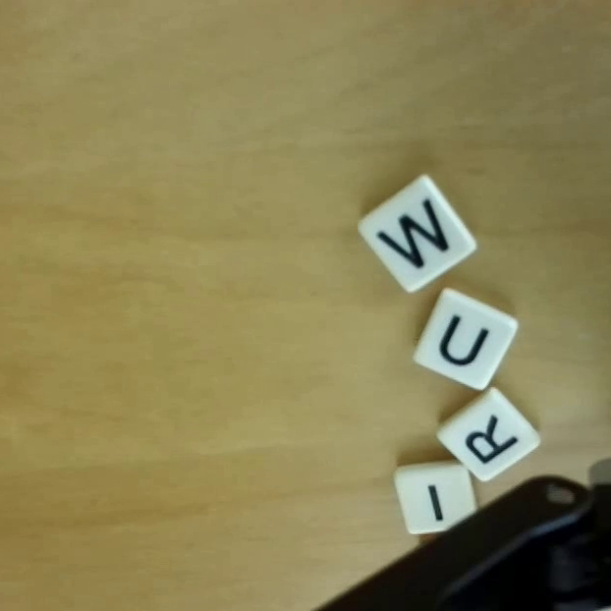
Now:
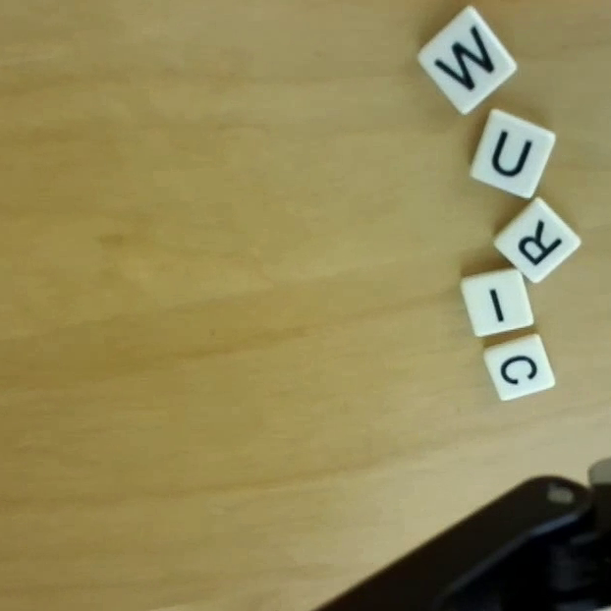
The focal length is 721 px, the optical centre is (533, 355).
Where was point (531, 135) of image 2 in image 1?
[489, 322]
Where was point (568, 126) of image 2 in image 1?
[533, 316]
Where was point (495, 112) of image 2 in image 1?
[448, 292]
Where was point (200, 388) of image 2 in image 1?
[76, 560]
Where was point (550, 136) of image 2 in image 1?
[512, 324]
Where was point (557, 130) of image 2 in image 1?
[520, 319]
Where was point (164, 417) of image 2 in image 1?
[30, 589]
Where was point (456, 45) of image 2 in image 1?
[404, 218]
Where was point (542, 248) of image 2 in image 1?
[494, 445]
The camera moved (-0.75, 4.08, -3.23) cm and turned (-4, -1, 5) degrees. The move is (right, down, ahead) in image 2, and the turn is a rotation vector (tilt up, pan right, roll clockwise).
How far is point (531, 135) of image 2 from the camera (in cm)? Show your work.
Match in image 1: (489, 322)
Lens distortion: small
Corrected for the turn = (489, 322) rotated by (4, 1, -5) degrees = (496, 275)
Disparity in y = 275 - 135 = 140 px
Pixels from centre = 275 - 355 = -80 px
Depth = (focal length * move down - pixels from centre * move ahead) / disparity = (721 * 4.08 - (-80) * (-3.23)) / 140 = (2941.68 - 258.4) / 140 = 2683.28 / 140 = 19.2 cm
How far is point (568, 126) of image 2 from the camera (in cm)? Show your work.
Match in image 1: (533, 316)
Lens distortion: small
Corrected for the turn = (533, 316) rotated by (4, 1, -5) degrees = (540, 265)
Disparity in y = 265 - 126 = 139 px
Pixels from centre = 265 - 355 = -90 px
Depth = (focal length * move down - pixels from centre * move ahead) / disparity = (721 * 4.08 - (-90) * (-3.23)) / 139 = (2941.68 - 290.7) / 139 = 2650.98 / 139 = 19.1 cm
